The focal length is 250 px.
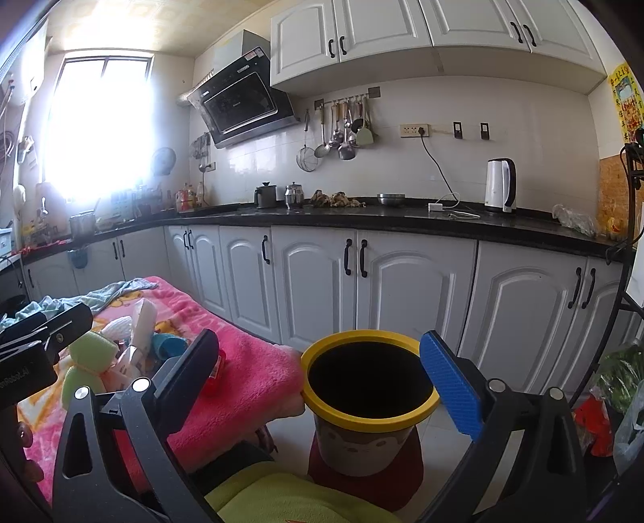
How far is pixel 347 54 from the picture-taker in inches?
33.44

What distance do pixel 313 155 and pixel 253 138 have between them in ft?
2.030

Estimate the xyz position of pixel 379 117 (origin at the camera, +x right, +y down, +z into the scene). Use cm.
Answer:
(32.9, -81.6, 116.4)

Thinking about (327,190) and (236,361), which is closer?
(236,361)

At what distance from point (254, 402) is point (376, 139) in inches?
52.51

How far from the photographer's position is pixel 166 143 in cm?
197.7

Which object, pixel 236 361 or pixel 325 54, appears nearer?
pixel 236 361

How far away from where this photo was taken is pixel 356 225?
79.5 centimetres

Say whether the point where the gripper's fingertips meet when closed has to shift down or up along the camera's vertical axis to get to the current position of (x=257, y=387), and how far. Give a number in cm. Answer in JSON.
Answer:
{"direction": "down", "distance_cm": 13.9}

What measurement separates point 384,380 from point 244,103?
179.2 centimetres

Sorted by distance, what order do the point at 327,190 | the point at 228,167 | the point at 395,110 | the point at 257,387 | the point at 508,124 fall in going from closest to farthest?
the point at 257,387, the point at 508,124, the point at 395,110, the point at 327,190, the point at 228,167

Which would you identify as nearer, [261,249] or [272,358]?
[272,358]

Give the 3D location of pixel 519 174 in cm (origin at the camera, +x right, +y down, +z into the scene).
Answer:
(95.9, -43.3, 84.0)

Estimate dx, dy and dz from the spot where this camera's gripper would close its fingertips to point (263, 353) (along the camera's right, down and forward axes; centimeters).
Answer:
(-9.7, 11.3, 26.0)

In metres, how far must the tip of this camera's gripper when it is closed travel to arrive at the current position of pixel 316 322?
0.918

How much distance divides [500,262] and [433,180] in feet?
2.236

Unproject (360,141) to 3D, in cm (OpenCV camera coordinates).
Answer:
(21.3, -65.3, 118.6)

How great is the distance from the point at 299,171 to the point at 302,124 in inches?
12.79

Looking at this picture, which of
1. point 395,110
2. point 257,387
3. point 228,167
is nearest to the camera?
point 257,387

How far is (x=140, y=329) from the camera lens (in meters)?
0.316

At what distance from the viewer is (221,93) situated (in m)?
1.386

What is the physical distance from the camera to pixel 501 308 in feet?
1.950

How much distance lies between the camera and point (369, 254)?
80.8cm

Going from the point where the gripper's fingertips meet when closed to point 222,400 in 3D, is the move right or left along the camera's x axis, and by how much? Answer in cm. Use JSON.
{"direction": "left", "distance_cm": 13.4}

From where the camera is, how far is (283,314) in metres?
1.127

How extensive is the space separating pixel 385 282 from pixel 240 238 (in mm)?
729

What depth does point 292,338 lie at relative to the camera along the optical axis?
113.9 cm
